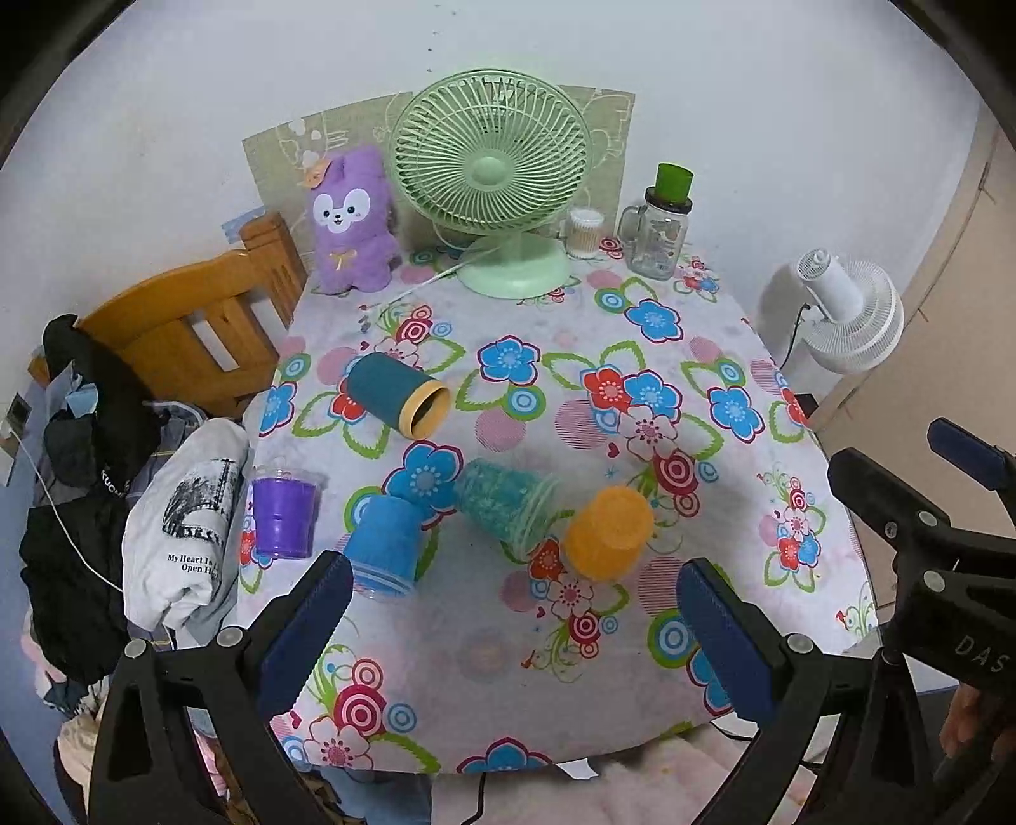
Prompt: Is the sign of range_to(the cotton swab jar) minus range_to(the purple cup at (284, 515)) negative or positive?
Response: Positive

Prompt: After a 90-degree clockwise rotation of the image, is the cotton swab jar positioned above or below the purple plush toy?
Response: Below

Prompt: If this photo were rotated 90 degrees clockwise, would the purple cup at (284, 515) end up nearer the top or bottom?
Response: Top

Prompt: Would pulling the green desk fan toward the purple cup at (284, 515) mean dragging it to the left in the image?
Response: Yes

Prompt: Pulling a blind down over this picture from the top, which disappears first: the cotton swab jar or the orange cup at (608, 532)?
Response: The cotton swab jar

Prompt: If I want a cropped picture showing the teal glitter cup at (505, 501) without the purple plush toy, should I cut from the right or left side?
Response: Left

